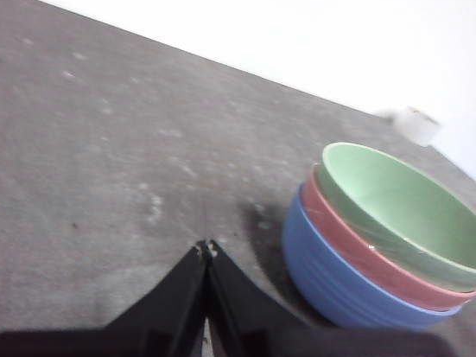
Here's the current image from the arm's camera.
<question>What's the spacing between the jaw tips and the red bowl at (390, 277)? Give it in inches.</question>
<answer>6.4</answer>
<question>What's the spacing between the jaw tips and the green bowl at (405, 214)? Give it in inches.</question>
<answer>11.7</answer>
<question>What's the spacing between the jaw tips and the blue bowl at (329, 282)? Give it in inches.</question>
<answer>6.6</answer>
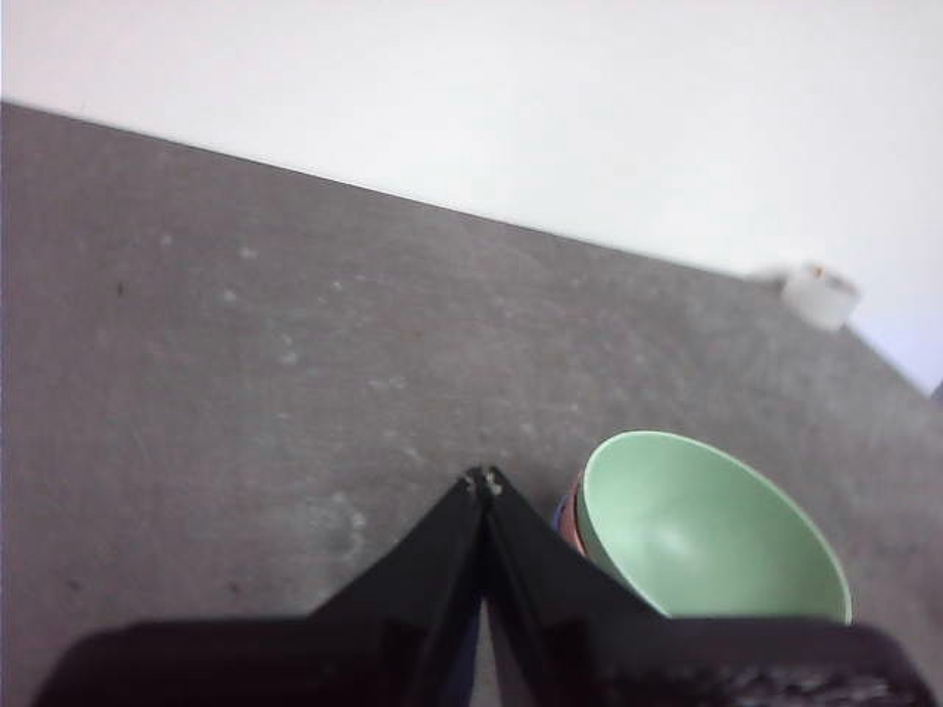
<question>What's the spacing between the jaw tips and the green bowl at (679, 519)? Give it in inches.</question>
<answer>13.2</answer>
